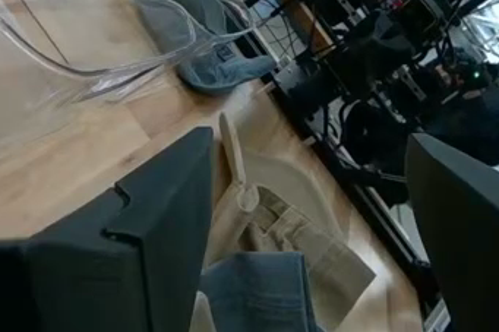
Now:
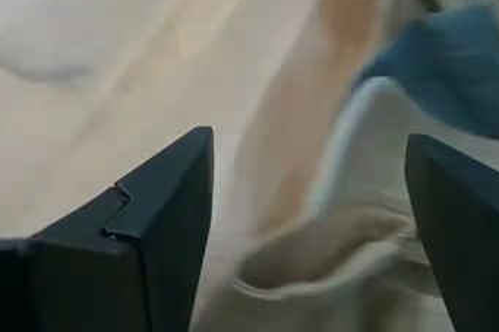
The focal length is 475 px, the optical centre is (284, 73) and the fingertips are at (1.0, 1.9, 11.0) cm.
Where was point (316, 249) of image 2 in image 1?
out of view
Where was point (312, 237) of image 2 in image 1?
out of view
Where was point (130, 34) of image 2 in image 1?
out of view
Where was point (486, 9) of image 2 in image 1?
[296, 257]
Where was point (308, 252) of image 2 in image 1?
out of view
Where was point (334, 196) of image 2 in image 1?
out of view
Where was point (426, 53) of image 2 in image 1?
[242, 284]
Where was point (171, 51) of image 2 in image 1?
[14, 199]
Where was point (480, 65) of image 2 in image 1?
[283, 309]
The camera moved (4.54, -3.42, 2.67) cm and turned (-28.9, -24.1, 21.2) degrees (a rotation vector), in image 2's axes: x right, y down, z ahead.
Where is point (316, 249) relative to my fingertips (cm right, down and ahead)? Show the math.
In image 1: out of view, so can't triangulate
Depth ≈ 22.3 cm
Right of the camera = (x − centre x) × depth / focal length = (316 − 284) × 22.3 / 475 = 1.5 cm
Down from the camera = (y − centre y) × depth / focal length = (249 − 73) × 22.3 / 475 = 8.3 cm
From the fingertips = (right, down, depth) − fingertips = (1.5, 8.3, 22.3) − (1.0, 1.9, 11.0) = (0.5, 6.4, 11.3) cm
Between the fingers? no
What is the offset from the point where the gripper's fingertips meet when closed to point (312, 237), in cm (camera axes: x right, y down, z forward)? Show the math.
In image 1: out of view, so can't triangulate
Depth ≈ 22.4 cm
Right of the camera = (x − centre x) × depth / focal length = (312 − 284) × 22.4 / 475 = 1.3 cm
Down from the camera = (y − centre y) × depth / focal length = (237 − 73) × 22.4 / 475 = 7.7 cm
From the fingertips = (right, down, depth) − fingertips = (1.3, 7.7, 22.4) − (1.0, 1.9, 11.0) = (0.3, 5.8, 11.4) cm
Between the fingers? no
